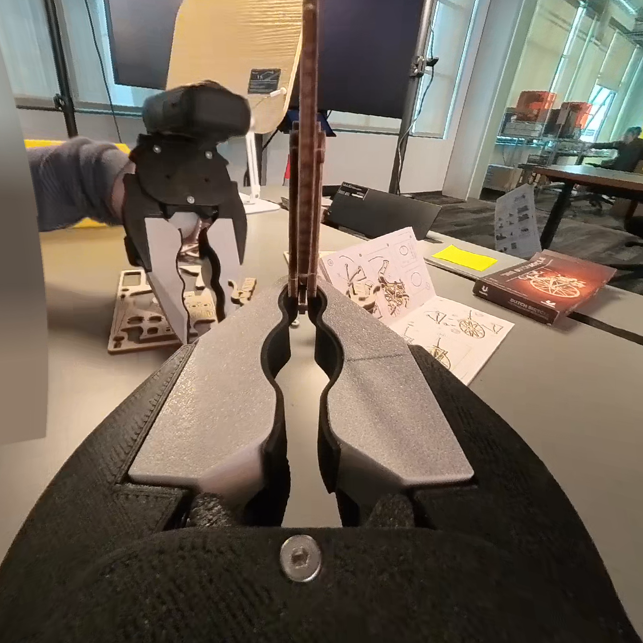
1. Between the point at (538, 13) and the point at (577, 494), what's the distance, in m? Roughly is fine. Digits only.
6.9
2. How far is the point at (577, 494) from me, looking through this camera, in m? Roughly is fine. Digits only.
0.2
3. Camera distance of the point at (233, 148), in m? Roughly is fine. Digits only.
2.6
